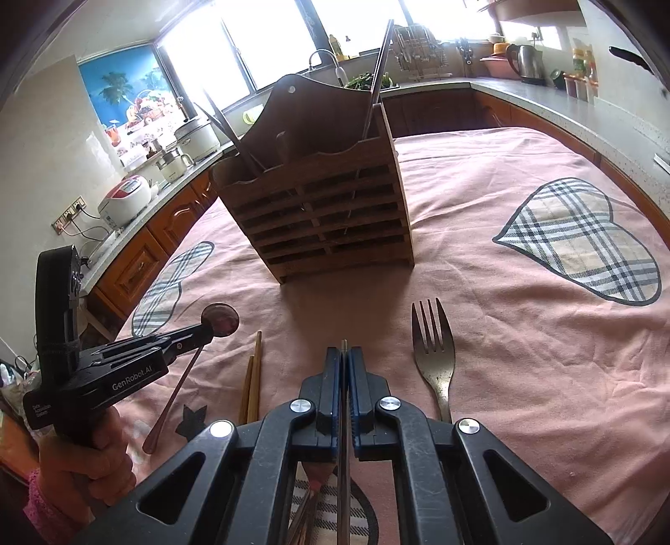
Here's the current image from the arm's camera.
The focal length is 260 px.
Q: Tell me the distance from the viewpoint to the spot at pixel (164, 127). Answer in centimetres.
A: Approximately 147.3 cm
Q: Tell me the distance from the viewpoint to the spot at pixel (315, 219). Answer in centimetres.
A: Approximately 20.3 cm
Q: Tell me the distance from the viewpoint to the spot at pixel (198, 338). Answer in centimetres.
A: Approximately 19.0 cm
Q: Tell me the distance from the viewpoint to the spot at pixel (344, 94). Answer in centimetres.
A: Approximately 17.2 cm
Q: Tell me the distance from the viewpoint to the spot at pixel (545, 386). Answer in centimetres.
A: Approximately 11.2 cm
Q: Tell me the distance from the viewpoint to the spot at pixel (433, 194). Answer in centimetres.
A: Approximately 28.6 cm
